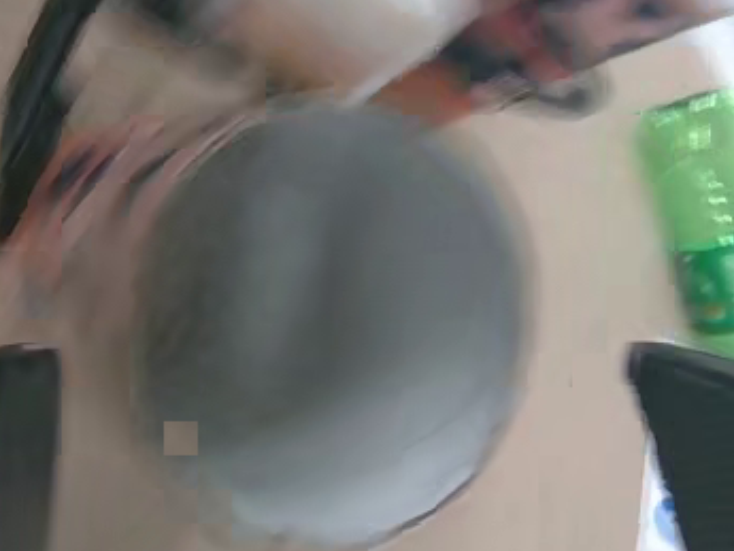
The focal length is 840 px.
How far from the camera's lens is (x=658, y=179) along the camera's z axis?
59.3 cm

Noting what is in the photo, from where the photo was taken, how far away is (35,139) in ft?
0.745

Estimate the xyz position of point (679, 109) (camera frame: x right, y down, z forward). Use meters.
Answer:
(0.205, -0.110, 0.577)

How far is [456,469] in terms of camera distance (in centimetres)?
12.2

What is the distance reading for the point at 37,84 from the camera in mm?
228

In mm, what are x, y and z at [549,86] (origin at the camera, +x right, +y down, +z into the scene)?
(72, -75, 343)

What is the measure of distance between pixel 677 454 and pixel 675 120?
52.7 centimetres

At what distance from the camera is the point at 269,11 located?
161 millimetres

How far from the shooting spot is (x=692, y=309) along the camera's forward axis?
1.956ft

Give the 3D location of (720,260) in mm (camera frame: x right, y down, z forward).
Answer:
(231, -10, 575)

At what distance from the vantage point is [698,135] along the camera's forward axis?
0.572 m

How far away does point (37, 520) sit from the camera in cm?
8.5

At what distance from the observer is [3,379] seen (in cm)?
7.5

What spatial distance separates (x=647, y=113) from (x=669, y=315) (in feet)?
0.457
